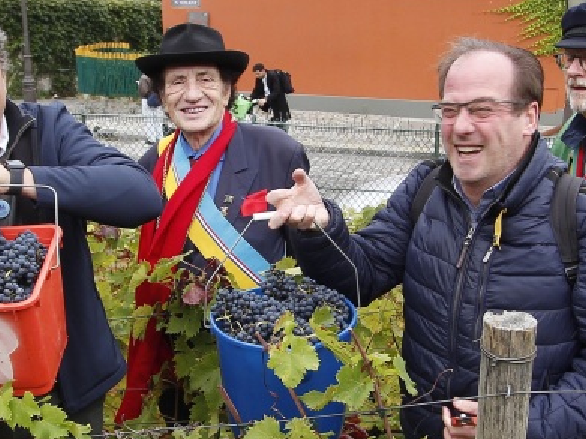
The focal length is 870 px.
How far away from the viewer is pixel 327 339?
71.5 inches

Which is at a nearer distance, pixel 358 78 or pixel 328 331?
pixel 328 331

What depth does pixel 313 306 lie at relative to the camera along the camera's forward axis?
6.76 ft

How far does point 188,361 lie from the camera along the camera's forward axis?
2.56m

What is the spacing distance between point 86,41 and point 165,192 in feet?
79.3

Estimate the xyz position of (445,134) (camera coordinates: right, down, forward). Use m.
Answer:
(0.34, -0.20, 2.06)

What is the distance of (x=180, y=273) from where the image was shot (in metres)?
2.47

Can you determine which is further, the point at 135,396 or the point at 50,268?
the point at 135,396

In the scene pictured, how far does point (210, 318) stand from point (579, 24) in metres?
1.78

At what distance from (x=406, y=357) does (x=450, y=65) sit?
74cm

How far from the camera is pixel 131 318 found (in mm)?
2704

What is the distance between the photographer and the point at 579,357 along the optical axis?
2.03 metres

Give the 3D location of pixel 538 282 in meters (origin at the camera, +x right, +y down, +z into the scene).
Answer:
(0.53, 0.14, 2.00)

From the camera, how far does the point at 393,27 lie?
64.3ft

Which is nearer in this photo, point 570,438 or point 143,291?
point 570,438

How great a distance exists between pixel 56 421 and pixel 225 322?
0.53 metres

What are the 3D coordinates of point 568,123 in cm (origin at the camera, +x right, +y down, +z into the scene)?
(95, -33, 319)

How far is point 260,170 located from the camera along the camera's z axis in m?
2.69

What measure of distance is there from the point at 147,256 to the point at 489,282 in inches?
44.5

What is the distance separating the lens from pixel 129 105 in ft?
73.2

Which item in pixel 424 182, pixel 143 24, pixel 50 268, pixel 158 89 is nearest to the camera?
pixel 50 268

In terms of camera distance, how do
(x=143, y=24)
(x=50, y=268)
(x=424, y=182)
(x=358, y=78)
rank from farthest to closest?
(x=143, y=24)
(x=358, y=78)
(x=424, y=182)
(x=50, y=268)

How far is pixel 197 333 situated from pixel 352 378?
31.9 inches
